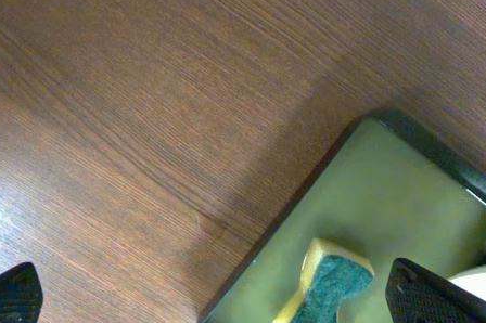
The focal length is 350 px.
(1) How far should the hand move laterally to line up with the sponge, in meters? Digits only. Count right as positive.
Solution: 0.102
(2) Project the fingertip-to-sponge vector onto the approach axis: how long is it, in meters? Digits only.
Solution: 0.151
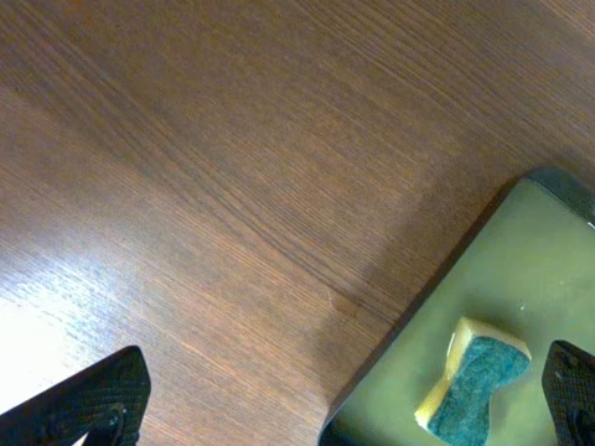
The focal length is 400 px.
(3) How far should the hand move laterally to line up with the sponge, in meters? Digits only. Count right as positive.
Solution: 0.102
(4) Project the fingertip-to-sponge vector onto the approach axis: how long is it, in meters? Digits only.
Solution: 0.149
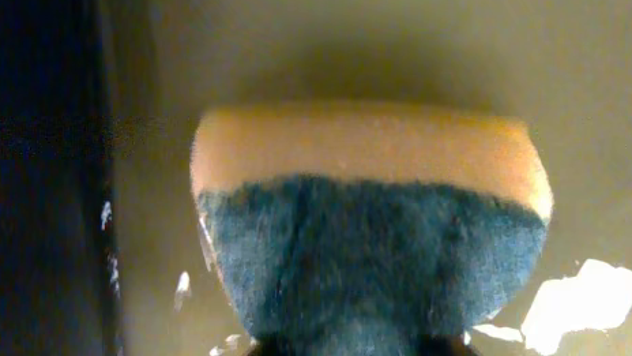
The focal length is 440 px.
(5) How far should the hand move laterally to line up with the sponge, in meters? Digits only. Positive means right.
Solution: 0.002
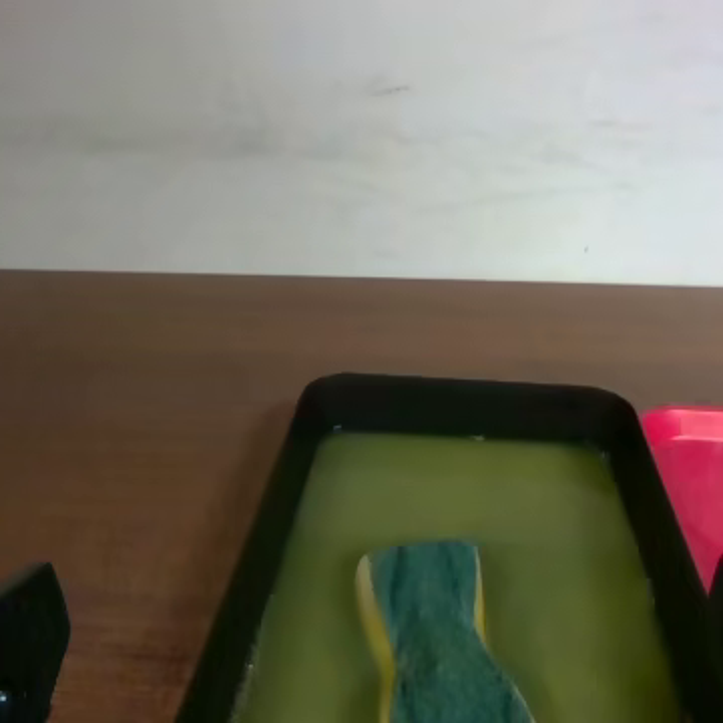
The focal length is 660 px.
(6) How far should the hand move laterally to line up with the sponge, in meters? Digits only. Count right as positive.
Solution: 0.011
